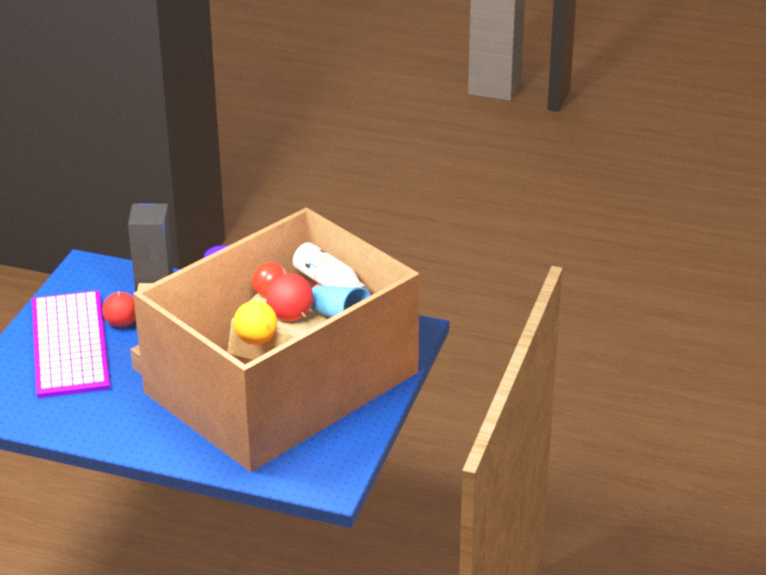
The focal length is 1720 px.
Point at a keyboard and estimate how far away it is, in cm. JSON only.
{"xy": [69, 344], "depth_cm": 320.5}
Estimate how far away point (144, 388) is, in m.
3.100
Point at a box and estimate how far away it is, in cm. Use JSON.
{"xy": [150, 243], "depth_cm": 322.3}
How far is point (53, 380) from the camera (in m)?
3.114
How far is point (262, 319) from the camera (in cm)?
293.9
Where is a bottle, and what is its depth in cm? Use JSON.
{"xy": [325, 267], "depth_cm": 312.1}
